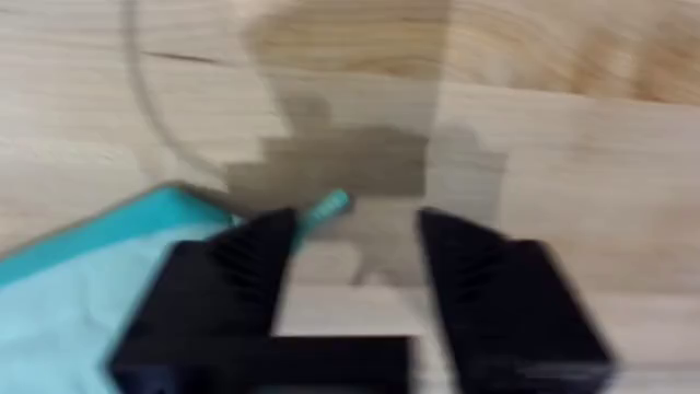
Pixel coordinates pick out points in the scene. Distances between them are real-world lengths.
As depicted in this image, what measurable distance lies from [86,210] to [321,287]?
0.14 metres

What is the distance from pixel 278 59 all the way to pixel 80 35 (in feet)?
0.27

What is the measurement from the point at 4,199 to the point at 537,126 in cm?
27.8

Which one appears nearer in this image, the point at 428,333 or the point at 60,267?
the point at 60,267

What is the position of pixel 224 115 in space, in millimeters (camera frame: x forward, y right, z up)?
(192, -62, 36)

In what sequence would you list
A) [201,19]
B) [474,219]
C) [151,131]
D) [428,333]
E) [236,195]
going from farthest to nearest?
[428,333] > [474,219] > [236,195] > [151,131] > [201,19]

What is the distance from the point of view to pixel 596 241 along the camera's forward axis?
10.01 inches

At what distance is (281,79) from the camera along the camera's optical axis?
0.608 feet

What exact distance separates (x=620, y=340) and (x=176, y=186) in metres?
0.34

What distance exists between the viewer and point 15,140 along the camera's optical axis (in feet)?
0.63

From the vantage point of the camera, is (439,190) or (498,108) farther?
(439,190)

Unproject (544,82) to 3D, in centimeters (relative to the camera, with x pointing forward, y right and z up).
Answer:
(19.6, 9.3, 5.3)

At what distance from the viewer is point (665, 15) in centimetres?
18.3

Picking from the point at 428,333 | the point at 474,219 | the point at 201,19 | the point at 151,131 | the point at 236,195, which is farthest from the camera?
the point at 428,333

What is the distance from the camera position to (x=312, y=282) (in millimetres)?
254

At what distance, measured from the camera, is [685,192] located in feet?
0.78

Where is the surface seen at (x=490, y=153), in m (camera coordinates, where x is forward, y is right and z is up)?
(0.215, 0.073, 0.020)

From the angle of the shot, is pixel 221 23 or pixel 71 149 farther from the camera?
pixel 71 149

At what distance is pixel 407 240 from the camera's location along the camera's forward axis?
0.24 metres

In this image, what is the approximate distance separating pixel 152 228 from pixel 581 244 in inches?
10.08

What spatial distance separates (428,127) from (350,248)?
3.42 inches

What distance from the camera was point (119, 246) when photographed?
0.22 meters

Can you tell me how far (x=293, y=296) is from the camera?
0.848ft
